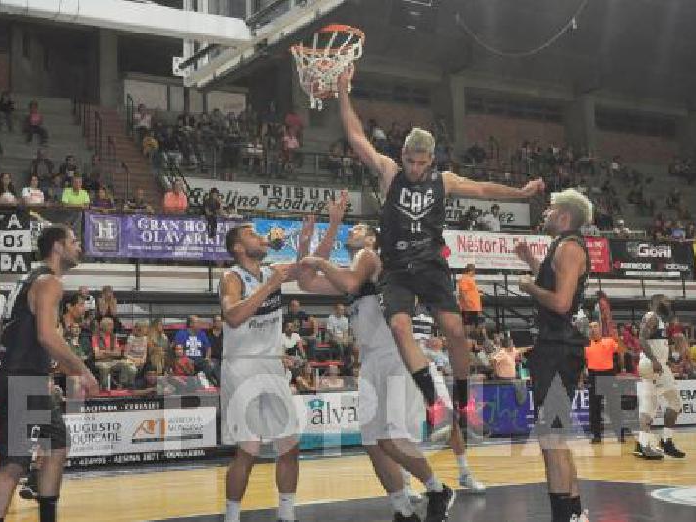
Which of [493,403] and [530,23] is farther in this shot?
[530,23]

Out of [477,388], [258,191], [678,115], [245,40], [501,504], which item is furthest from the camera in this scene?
[678,115]

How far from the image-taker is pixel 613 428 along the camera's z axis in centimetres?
1660

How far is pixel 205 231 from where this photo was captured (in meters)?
17.3

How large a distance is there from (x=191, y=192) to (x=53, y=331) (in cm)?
1485

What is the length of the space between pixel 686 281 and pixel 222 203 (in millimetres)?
12600

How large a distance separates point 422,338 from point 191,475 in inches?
187

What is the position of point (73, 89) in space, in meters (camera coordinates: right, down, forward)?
(-8.48, -5.31, 27.02)

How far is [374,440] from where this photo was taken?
658cm

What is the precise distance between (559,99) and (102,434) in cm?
2652

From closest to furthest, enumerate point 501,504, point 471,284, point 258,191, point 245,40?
point 501,504, point 245,40, point 471,284, point 258,191

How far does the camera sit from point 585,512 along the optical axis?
6359 millimetres

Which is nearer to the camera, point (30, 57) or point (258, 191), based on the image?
point (258, 191)

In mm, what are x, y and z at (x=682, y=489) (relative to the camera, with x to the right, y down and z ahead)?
(3427, 2334, 9037)

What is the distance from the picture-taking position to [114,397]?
41.3 ft

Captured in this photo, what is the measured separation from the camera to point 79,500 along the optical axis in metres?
9.46

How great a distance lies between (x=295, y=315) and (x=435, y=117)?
16196mm

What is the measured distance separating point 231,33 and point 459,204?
1383cm

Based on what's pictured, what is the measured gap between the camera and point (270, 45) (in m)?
11.6

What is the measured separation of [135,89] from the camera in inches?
1097

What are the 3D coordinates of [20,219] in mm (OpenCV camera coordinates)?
(-5515, -704, 14703)

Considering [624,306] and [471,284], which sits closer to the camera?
[471,284]

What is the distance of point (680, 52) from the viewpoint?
32819mm
